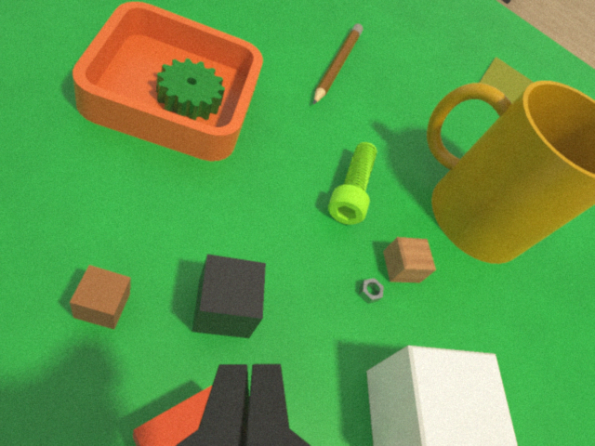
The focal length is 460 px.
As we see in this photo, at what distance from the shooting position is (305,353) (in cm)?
25.2

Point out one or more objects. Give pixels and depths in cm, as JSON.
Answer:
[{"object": "gear", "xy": [190, 89], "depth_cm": 30.4}, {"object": "block", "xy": [230, 296], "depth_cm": 22.3}, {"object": "bolt", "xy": [352, 191], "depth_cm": 29.2}, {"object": "tray", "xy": [134, 75], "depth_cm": 31.6}, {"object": "nut", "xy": [375, 287], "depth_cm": 28.5}, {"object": "cube", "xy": [409, 260], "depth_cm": 28.0}]

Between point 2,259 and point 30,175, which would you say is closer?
point 2,259

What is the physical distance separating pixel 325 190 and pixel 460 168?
0.093 m

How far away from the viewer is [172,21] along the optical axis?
32.6 cm

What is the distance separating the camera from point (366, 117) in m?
0.372

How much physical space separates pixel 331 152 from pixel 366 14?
0.645 feet

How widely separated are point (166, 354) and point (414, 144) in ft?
0.817

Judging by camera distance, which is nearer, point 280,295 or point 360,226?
point 280,295

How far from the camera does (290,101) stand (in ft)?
1.163

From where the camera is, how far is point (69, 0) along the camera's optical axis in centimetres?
33.9

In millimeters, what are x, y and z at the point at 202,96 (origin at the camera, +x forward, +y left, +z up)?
(304, 63, 83)

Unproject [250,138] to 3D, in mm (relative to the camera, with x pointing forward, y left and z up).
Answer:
(322, 33, 58)

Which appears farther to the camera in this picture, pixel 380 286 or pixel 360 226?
pixel 360 226

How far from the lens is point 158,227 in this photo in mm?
265

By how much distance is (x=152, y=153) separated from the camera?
29.0cm

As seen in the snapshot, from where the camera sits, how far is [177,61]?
0.314 m

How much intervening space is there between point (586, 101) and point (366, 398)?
0.756ft
